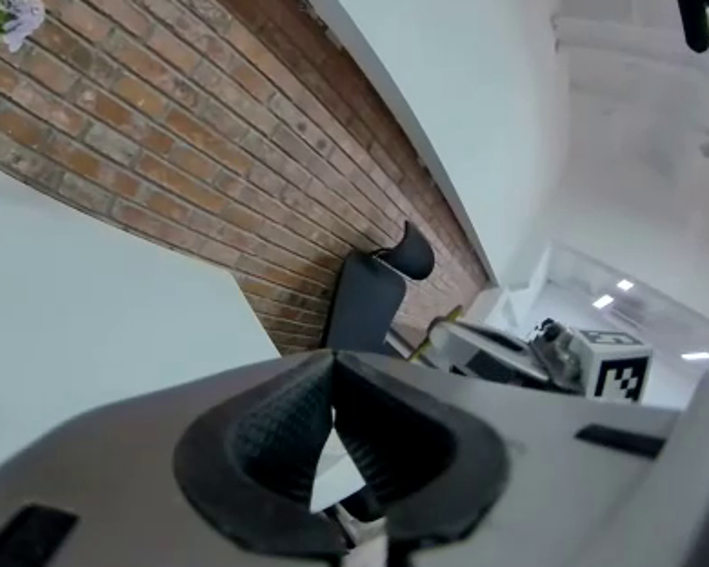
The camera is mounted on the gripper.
Input: What is the distance between the camera and the spot at (544, 80)? A rough figure will do.
Output: Around 1.2 meters.
Input: Quick one: depth of the spot at (526, 282)? A rough figure will do.
Output: 2.6 meters, roughly.
Input: Check whether the distance from the camera to the spot at (162, 360) exceeds 0.8 meters. Yes or no?
Output: No
Input: At what distance from the camera does the spot at (546, 189) appear? A rough figure will do.
Output: Roughly 2.4 meters from the viewpoint.
